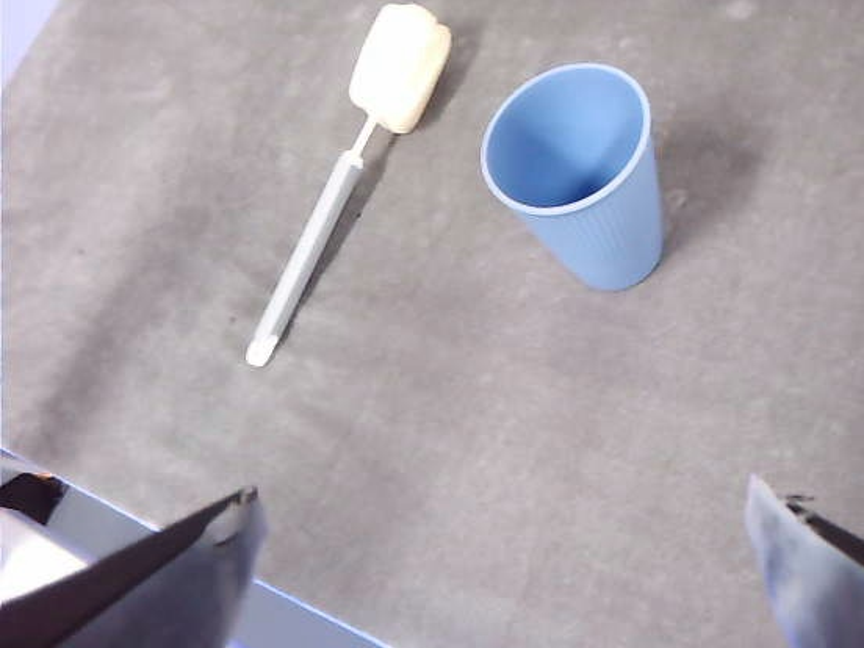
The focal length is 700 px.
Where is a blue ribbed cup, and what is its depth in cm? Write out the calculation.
Position in the image: (568, 152)
Edge pixels: (557, 67), (581, 279)
Apparent size = √((581 - 557)² + (279 - 67)²) = 213 px
Actual size ≈ 11.0 cm
Distance = focal length × actual size / apparent size = 700 × 11.0 / 213 = 36.2 cm
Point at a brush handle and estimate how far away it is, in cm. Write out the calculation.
Position in the image: (346, 172)
Edge pixels: (252, 365), (354, 154)
Apparent size = √((354 - 252)² + (365 - 154)²) = 234 px
Actual size ≈ 16.5 cm
Distance = focal length × actual size / apparent size = 700 × 16.5 / 234 = 49.4 cm
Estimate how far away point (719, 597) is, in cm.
33.7
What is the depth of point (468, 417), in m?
0.420
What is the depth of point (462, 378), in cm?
43.0
